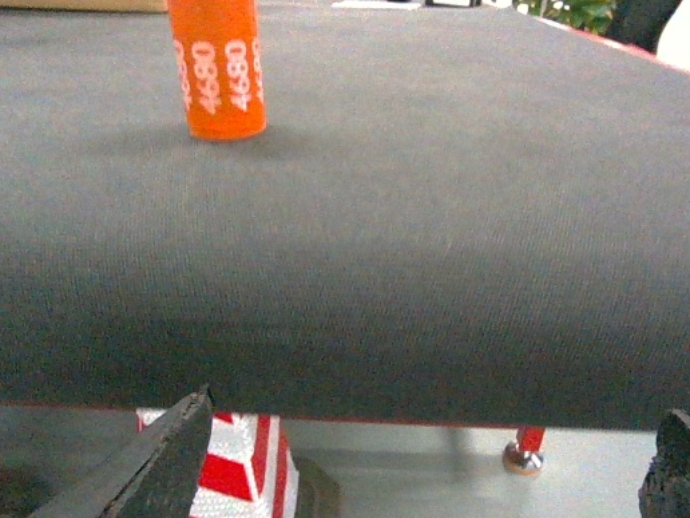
| depth reading for pixel <241, 210> | 23.4 cm |
| depth to pixel <297, 315> | 20.4 cm |
| nearer the camera, pixel <62, 196> or pixel <213, 461> | pixel <62, 196> |
| depth reading for pixel <253, 281> | 20.7 cm |
| measured depth of pixel <142, 229> | 22.4 cm |
